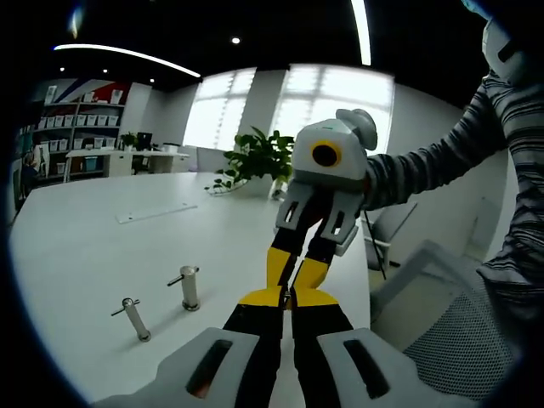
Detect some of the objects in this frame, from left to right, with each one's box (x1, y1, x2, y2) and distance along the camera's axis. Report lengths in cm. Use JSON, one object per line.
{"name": "green potted plant", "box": [205, 127, 294, 196], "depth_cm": 86.6}
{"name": "gray mesh chair", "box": [365, 202, 417, 270], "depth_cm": 131.8}

